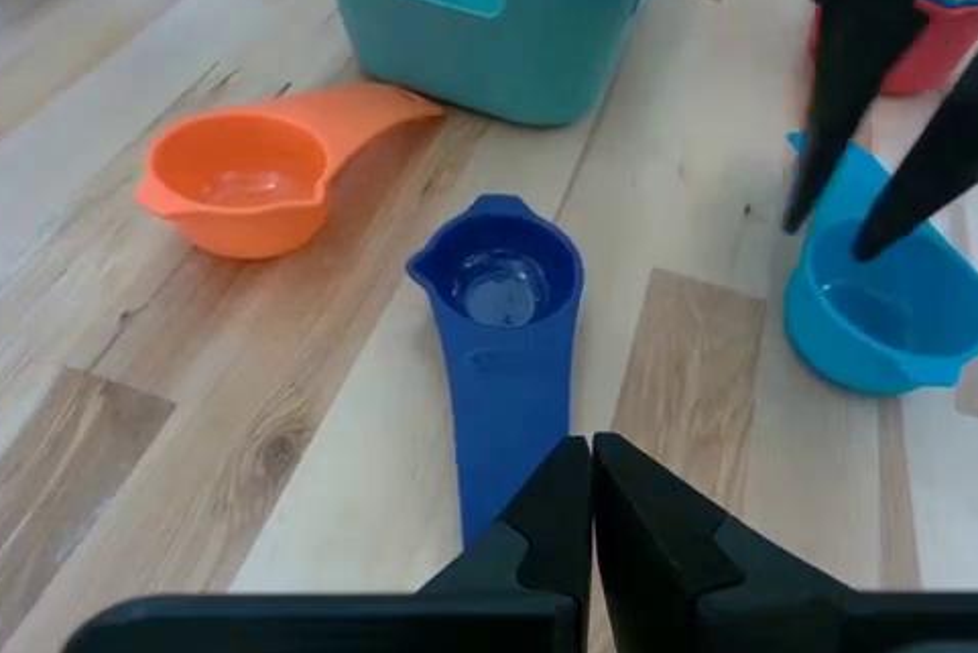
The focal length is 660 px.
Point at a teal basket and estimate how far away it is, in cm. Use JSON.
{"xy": [503, 43], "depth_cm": 26.0}
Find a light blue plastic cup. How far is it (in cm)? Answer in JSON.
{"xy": [891, 318], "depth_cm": 24.7}
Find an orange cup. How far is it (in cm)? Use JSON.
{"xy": [245, 161], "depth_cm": 24.7}
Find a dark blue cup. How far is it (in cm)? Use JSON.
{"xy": [497, 263], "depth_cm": 23.9}
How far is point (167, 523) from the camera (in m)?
0.184
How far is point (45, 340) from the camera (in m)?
0.213
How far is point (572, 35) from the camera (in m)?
0.253
